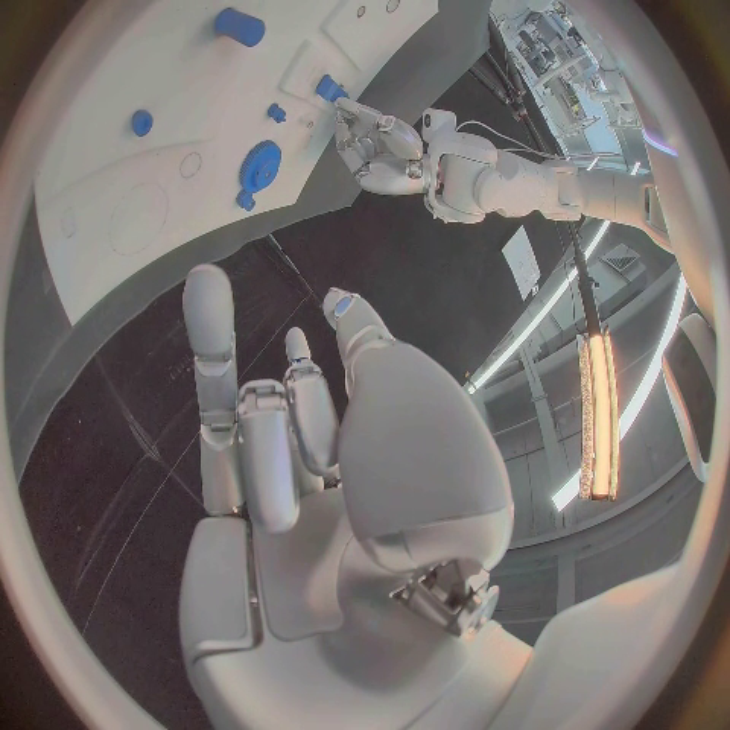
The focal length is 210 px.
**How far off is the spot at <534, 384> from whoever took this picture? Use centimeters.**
200.3 cm

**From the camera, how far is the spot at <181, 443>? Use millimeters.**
502 mm

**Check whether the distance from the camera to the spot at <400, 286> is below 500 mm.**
nope

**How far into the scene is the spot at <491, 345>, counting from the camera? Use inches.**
42.5 in

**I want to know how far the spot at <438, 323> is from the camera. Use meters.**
1.059 m

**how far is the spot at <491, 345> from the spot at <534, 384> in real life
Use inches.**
67.3 in

